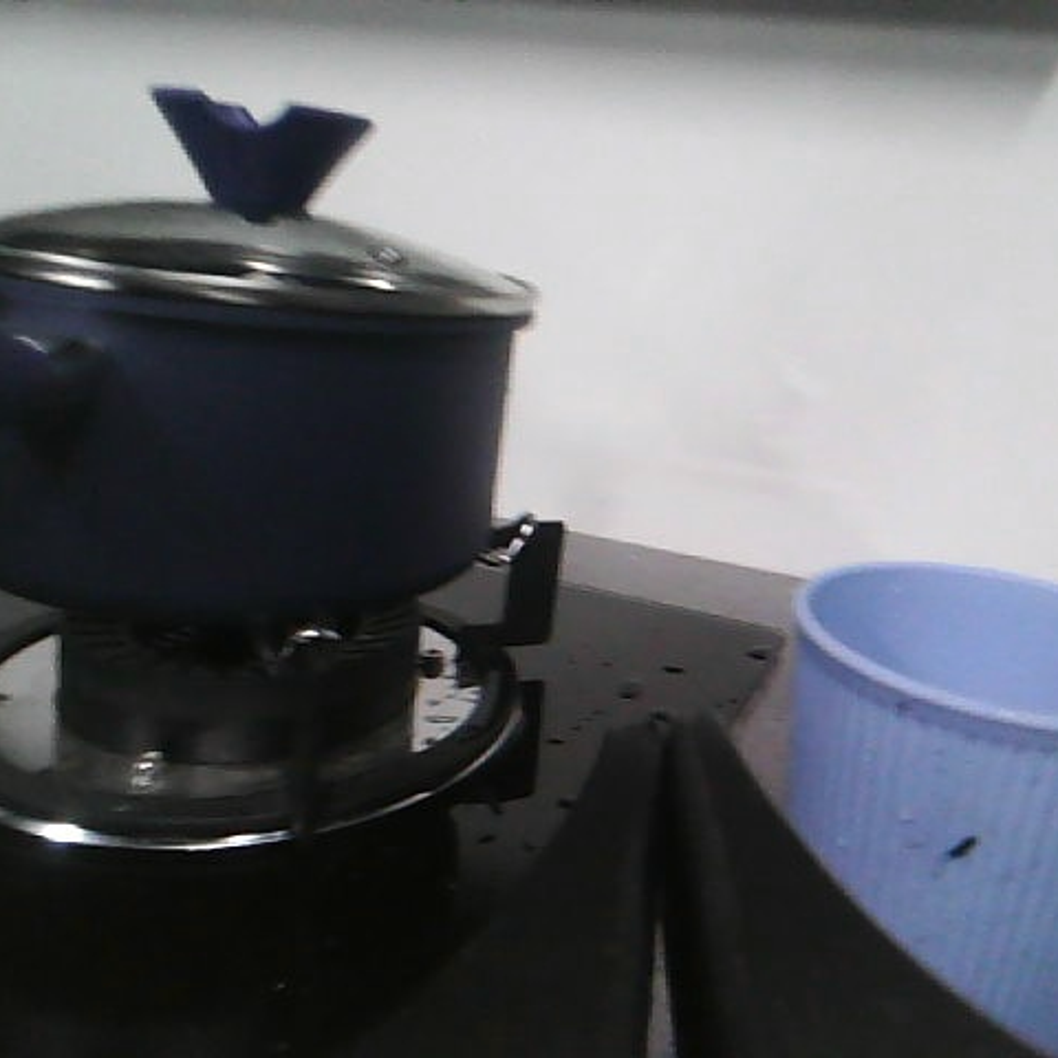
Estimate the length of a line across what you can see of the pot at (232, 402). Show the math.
True span: about 13.8 cm
Edge pixels: (246, 113), (246, 618)
Apparent span = 618 - 113 = 505 px
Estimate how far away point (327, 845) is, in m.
0.291
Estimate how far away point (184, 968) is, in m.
0.242
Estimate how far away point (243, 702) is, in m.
0.308
